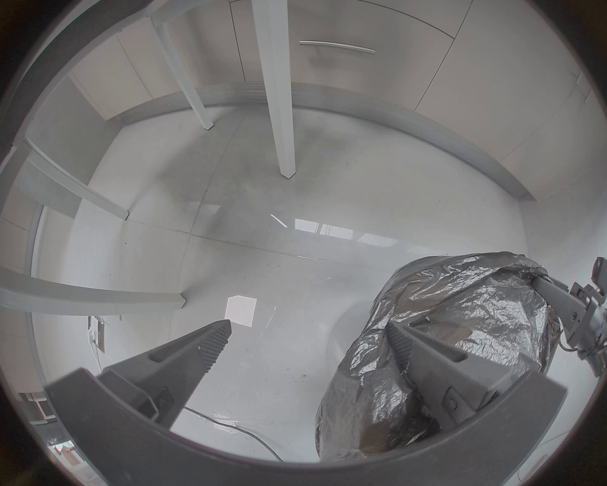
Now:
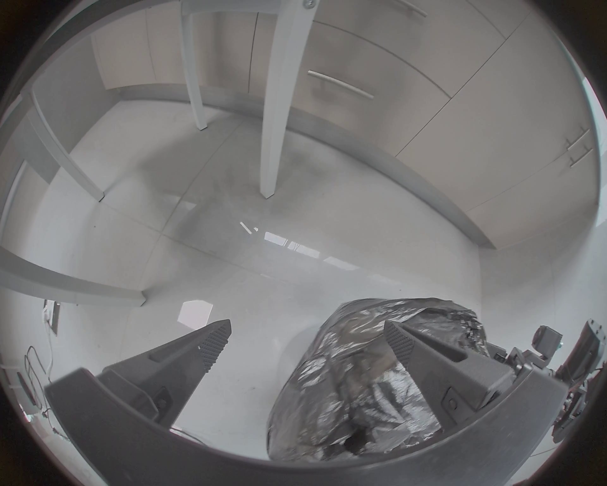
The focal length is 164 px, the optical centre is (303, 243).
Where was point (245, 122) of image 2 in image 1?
[250, 111]
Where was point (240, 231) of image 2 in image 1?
[268, 217]
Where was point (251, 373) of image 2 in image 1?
[299, 360]
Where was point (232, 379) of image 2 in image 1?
[281, 368]
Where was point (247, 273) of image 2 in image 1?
[283, 257]
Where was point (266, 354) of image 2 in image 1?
[314, 339]
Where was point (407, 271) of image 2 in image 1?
[450, 233]
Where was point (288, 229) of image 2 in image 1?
[318, 205]
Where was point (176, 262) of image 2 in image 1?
[210, 259]
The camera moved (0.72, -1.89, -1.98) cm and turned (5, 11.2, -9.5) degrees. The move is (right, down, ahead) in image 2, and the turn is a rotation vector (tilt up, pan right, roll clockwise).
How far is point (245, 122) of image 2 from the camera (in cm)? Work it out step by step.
In image 1: (250, 111)
Lens distortion: too large to triangulate
Depth by eye ≈ 44.4 cm
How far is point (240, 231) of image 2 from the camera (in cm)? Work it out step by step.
In image 1: (268, 217)
Lens distortion: small
Corrected for the turn = (268, 217) rotated by (-5, -11.2, 9.5) degrees = (237, 222)
Shift in y = 222 - 231 = -9 px, too small to triangulate
Depth by eye ≈ 34.2 cm
